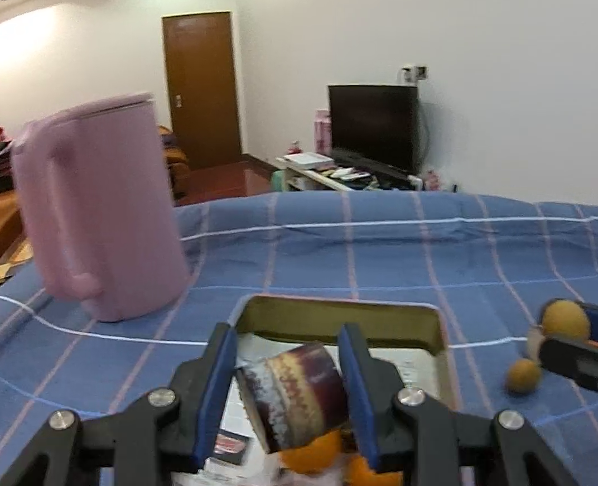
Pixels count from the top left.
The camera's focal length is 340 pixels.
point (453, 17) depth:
119.2 centimeters.
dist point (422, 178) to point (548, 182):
64.9 centimeters.
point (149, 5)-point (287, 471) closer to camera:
Point (287, 471).
